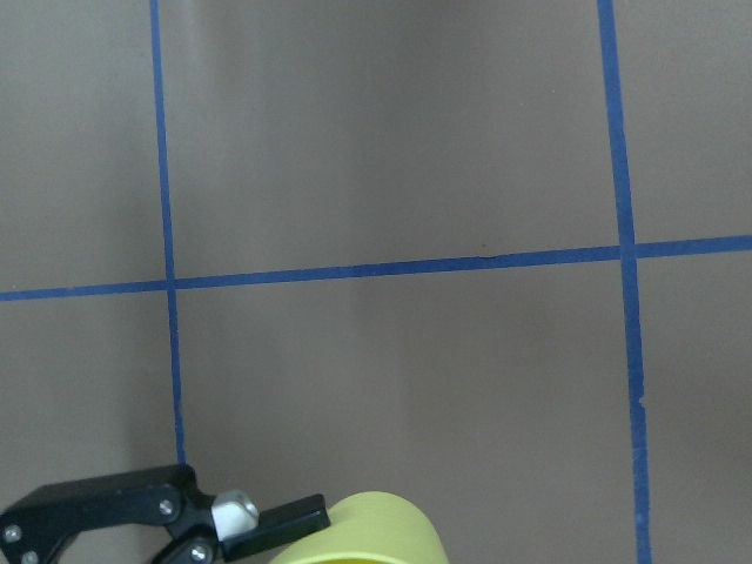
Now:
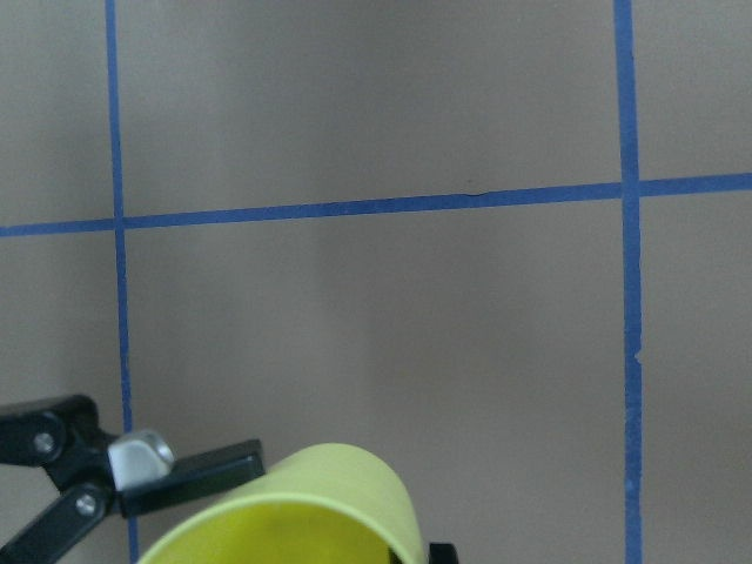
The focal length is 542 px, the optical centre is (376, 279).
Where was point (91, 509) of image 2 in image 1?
[202, 556]
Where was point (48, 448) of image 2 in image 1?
[169, 511]
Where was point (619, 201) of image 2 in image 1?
[618, 262]
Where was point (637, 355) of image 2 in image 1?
[641, 400]
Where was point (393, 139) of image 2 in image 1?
[414, 208]
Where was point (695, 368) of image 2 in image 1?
[693, 411]
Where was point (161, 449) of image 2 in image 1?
[248, 506]
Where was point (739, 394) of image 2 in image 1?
[735, 434]
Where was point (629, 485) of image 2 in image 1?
[638, 518]
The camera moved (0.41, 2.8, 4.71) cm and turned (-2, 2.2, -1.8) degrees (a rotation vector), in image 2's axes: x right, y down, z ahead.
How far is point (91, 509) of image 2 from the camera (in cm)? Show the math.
Match in image 1: (202, 556)
Lens distortion: small
With the camera's turn undone = (202, 556) rotated by (2, -2.2, 1.8) degrees = (174, 530)
Shift in x = 174 − 91 = 83 px
Pixels from centre = 174 − 376 = -202 px
Depth = (focal length × move right − pixels from centre × move ahead) / shift = (542 × 0.41 − (-202) × 4.71) / 83 = (222.22 − (-951.42)) / 83 = 1173.64 / 83 = 14.1 cm
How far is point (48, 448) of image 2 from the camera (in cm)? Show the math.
Match in image 1: (169, 511)
Lens distortion: small
With the camera's turn undone = (169, 511) rotated by (2, -2.2, 1.8) degrees = (141, 485)
Shift in x = 141 − 48 = 93 px
Pixels from centre = 141 − 376 = -235 px
Depth = (focal length × move right − pixels from centre × move ahead) / shift = (542 × 0.41 − (-235) × 4.71) / 93 = (222.22 − (-1106.85)) / 93 = 1329.07 / 93 = 14.3 cm
